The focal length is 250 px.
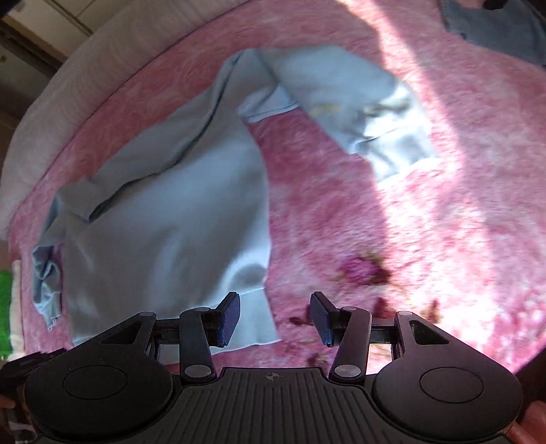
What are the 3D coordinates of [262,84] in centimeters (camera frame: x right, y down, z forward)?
(-1.4, -20.7, 30.2)

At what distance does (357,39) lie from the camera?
28.9 centimetres

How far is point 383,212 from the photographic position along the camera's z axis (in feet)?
0.811

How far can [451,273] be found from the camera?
8.51 inches

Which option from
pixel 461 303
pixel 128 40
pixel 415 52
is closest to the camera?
pixel 461 303

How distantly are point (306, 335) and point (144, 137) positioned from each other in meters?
0.381

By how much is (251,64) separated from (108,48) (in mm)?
403

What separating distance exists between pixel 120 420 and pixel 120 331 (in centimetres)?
4.3

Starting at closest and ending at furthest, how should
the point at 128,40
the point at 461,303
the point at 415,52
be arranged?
1. the point at 461,303
2. the point at 415,52
3. the point at 128,40

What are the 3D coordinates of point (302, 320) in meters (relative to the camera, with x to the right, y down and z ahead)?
(0.030, 0.082, 0.246)

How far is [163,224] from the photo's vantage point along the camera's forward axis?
0.296m

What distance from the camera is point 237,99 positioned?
309 millimetres

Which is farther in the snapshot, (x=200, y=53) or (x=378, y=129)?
(x=200, y=53)

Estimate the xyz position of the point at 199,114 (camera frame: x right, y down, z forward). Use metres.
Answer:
(-0.107, -0.180, 0.331)

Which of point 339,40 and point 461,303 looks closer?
point 461,303

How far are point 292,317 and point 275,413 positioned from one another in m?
0.212

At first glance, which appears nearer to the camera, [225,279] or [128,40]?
[225,279]

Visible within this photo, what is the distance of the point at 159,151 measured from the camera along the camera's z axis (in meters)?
0.338

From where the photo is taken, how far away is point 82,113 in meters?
0.491

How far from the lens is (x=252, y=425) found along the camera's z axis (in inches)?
1.61

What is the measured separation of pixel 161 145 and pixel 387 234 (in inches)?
12.92

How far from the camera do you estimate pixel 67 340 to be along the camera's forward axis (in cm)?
36.7

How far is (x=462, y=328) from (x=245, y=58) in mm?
454
